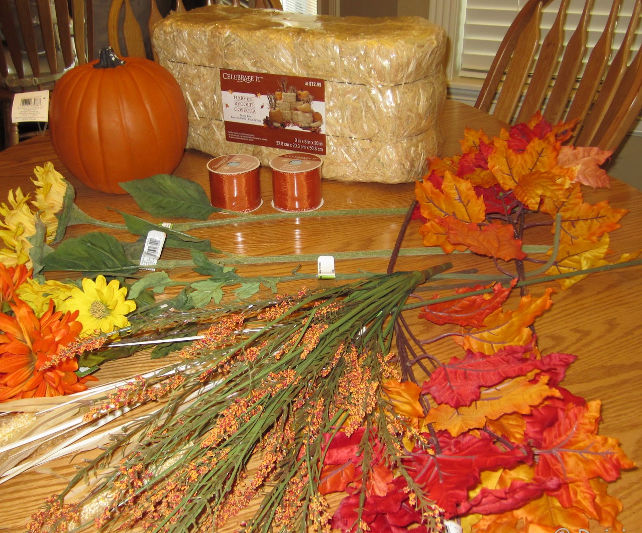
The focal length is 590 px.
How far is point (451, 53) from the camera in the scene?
7.70 feet

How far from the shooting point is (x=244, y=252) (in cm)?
90

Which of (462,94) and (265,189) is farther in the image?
(462,94)

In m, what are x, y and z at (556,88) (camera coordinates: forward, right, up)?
(1.30, 0.51, 0.39)

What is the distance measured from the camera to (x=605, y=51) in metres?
1.21

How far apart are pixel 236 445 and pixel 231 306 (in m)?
0.17

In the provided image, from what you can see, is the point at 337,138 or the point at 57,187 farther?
the point at 337,138

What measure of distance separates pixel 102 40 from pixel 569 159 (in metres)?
2.69

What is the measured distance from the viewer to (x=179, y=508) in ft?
1.33

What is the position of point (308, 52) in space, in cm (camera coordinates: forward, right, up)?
(98, -2, 35)

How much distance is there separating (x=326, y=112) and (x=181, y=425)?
70 cm

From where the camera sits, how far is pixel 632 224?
3.11 feet

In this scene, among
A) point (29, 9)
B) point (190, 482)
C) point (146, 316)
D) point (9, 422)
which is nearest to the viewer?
point (190, 482)

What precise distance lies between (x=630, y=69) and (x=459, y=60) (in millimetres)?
1257

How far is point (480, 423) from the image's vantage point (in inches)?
19.2

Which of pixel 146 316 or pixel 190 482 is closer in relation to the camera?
pixel 190 482

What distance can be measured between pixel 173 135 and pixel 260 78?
0.19 metres

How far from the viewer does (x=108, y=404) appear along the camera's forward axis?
452mm

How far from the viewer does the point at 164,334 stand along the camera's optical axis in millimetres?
681

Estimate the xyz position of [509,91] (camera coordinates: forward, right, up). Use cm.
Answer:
(139, 44, 41)

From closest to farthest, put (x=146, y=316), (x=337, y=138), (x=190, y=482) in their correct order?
(x=190, y=482)
(x=146, y=316)
(x=337, y=138)

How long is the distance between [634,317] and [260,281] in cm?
47

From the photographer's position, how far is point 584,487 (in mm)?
462
